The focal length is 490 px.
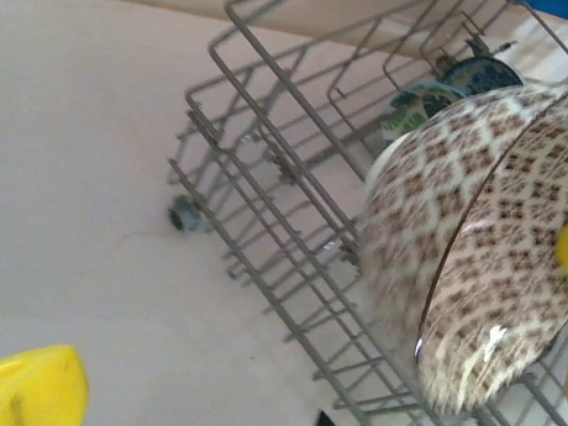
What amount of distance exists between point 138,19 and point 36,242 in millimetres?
284

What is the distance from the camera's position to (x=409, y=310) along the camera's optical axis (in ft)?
0.44

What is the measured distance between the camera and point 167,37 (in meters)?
0.56

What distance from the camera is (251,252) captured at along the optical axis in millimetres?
477

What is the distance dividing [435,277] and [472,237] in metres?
0.08

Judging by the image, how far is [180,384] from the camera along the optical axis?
410 millimetres

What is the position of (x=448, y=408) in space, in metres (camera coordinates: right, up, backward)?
(0.055, -0.065, -0.160)

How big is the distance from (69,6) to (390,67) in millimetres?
398

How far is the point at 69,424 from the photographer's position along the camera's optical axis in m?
0.10

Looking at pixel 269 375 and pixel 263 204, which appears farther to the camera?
pixel 263 204

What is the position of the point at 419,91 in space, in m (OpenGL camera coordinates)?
(0.151, 0.135, -0.527)

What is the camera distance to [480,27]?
667mm

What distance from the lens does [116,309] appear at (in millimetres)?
418

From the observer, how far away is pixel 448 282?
194mm

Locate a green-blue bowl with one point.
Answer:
(447,96)

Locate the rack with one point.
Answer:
(280,201)

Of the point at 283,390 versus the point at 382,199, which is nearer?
the point at 382,199

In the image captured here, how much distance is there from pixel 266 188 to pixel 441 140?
367mm
